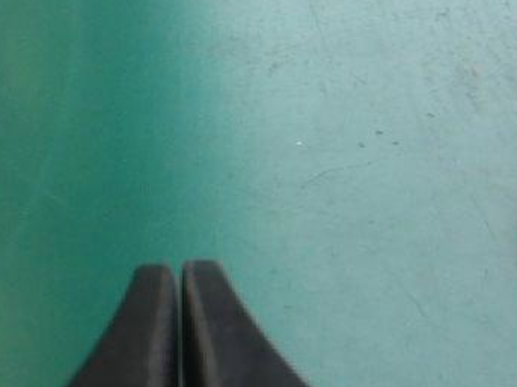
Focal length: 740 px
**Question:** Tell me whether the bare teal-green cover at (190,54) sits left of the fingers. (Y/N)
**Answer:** N

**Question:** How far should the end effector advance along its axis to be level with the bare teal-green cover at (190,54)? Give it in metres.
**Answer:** Roughly 0.320 metres

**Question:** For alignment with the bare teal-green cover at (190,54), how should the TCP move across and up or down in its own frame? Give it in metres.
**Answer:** 0.014 metres to the right, 0.045 metres down

